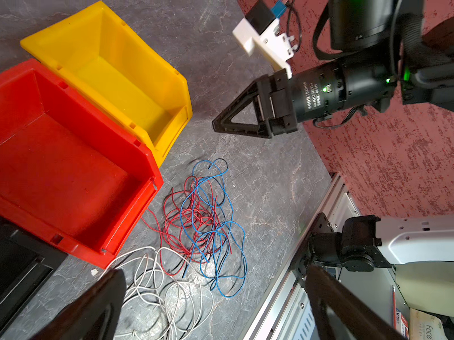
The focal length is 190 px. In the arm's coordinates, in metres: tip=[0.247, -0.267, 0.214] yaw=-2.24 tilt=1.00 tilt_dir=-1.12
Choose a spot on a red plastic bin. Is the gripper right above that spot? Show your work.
Red plastic bin: pixel (41, 158)
Spot straight below the gripper: (130, 262)
Error right in the picture ≈ -0.120 m
Error up in the picture ≈ 0.109 m
Picture right, in the arm's axes = (cos(yaw), sin(yaw)) = (cos(-2.24), sin(-2.24)) = (-0.620, -0.784)
Picture up, in the arm's axes = (-sin(yaw), cos(yaw)) = (0.784, -0.620)
Move = error right · picture right + error up · picture up = -0.120 · (-0.620, -0.784) + 0.109 · (0.784, -0.620) = (0.160, 0.026) m
Target = tip + move = (0.247, -0.267) + (0.160, 0.026) = (0.407, -0.241) m
Distance to move = √(0.160² + 0.026²) = 0.162 m
Lined up (within 0.02 m)? 0.162 ≥ 0.02, so no
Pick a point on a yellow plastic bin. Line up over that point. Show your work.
Yellow plastic bin: pixel (90, 47)
Spot straight below the gripper: (130, 262)
Error right in the picture ≈ -0.102 m
Error up in the picture ≈ 0.263 m
Picture right, in the arm's axes = (cos(yaw), sin(yaw)) = (cos(-2.24), sin(-2.24)) = (-0.620, -0.784)
Picture up, in the arm's axes = (-sin(yaw), cos(yaw)) = (0.784, -0.620)
Move = error right · picture right + error up · picture up = -0.102 · (-0.620, -0.784) + 0.263 · (0.784, -0.620) = (0.269, -0.083) m
Target = tip + move = (0.247, -0.267) + (0.269, -0.083) = (0.516, -0.350) m
Distance to move = √(0.269² + (-0.083)²) = 0.282 m
Lined up before moving (within 0.02 m)? 0.282 ≥ 0.02, so no
